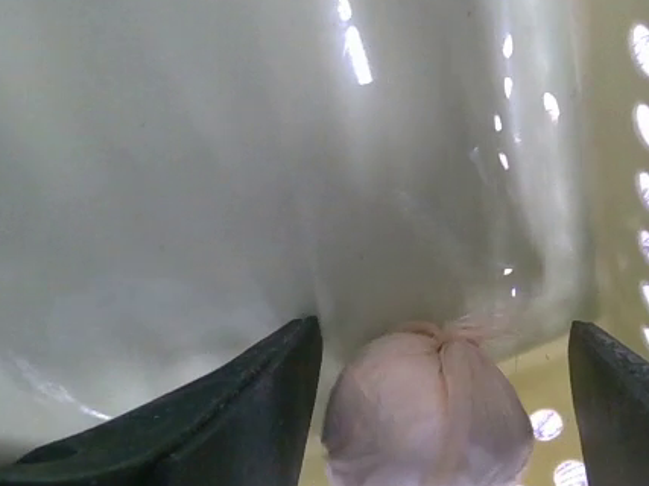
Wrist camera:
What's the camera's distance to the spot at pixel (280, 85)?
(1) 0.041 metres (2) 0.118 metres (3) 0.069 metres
(2)
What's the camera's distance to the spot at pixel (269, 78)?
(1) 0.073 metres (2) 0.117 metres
(2)
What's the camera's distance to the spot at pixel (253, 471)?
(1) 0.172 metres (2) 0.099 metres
(2)
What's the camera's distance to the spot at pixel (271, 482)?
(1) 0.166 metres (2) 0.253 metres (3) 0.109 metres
(3)
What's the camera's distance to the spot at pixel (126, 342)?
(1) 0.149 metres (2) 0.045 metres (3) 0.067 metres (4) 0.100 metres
(1)
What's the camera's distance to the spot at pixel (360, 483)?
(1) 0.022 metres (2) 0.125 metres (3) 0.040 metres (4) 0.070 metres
(2)
